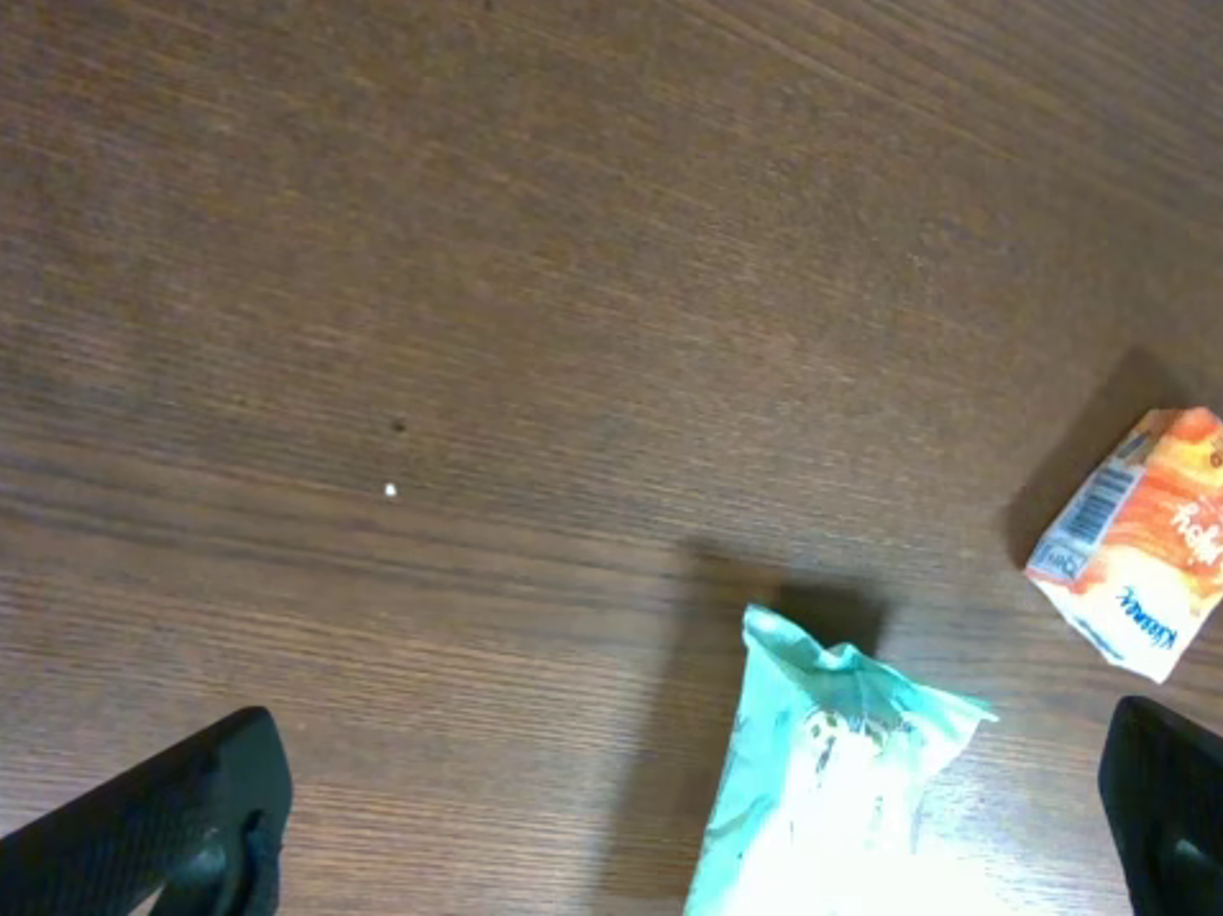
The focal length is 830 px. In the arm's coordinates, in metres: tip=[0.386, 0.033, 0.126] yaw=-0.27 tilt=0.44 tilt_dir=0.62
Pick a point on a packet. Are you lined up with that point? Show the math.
Packet: pixel (1167, 520)
Going straight down, the gripper lands at: (553, 522)
Gap right in the image ≈ 0.187 m
Gap up in the image ≈ -0.003 m
Image right, in the arm's axes = (cos(yaw), sin(yaw)) = (cos(-0.27), sin(-0.27)) = (0.964, -0.267)
Image up, in the arm's axes = (-sin(yaw), cos(yaw)) = (0.267, 0.964)
Move = gap right * image right + gap up * image up = 0.187 * (0.964, -0.267) + (-0.003) * (0.267, 0.964) = (0.179, -0.053) m
Goal = tip + move = (0.386, 0.033) + (0.179, -0.053) = (0.565, -0.020) m
Distance to move = sqrt(0.179^2 + (-0.053)^2) = 0.187 m
Lined up (within 0.02 m)? 0.187 >= 0.02, so no
